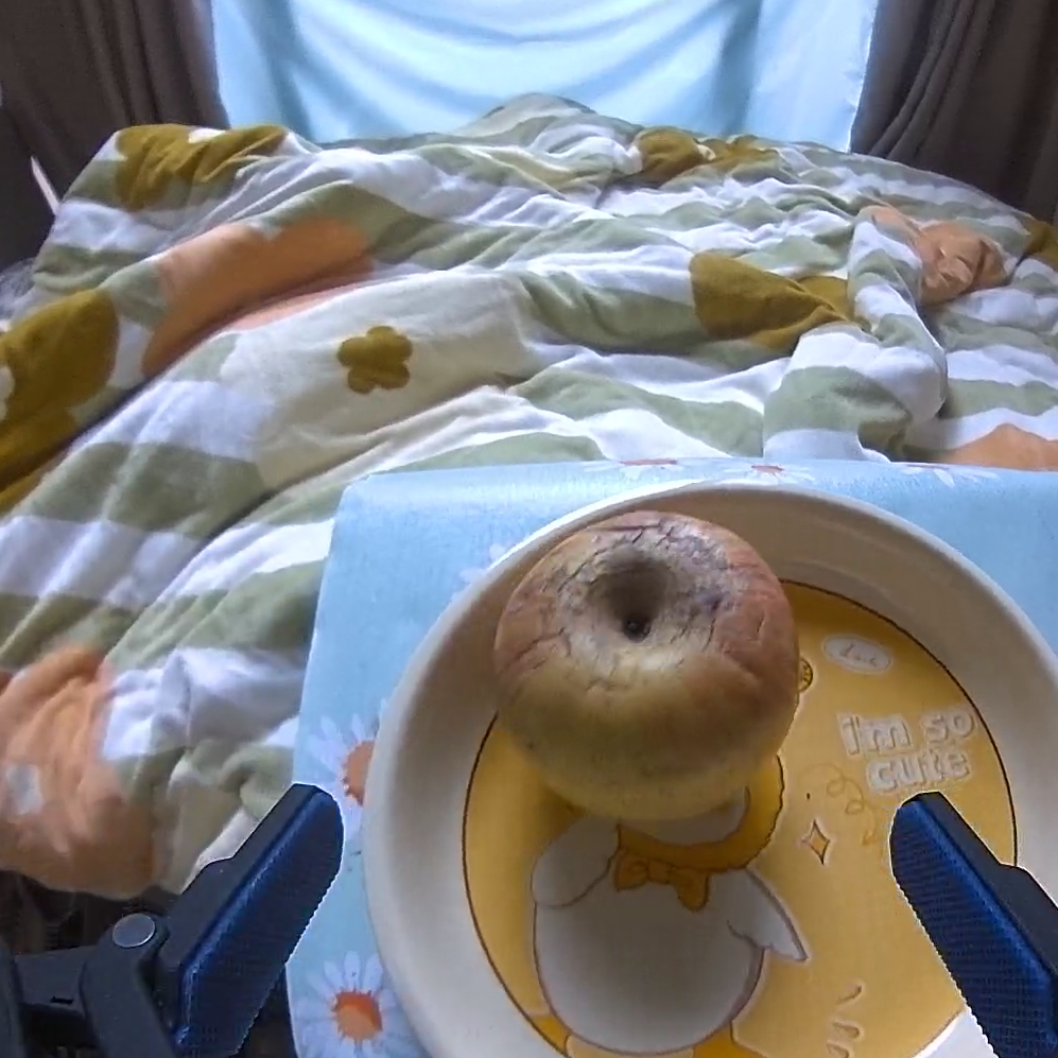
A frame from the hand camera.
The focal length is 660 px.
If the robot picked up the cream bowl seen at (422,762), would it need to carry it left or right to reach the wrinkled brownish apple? right
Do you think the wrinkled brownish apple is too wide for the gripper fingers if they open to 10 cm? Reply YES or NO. NO
